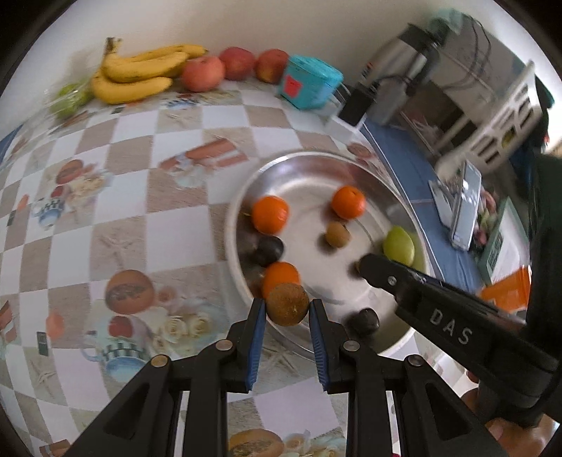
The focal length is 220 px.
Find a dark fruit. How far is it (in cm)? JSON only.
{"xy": [270, 248], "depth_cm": 18.1}
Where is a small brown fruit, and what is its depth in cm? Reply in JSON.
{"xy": [287, 300], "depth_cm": 11.2}
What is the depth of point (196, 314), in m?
0.164
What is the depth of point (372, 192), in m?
0.261
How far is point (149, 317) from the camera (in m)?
0.149
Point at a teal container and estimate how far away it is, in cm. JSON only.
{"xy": [309, 81], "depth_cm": 26.6}
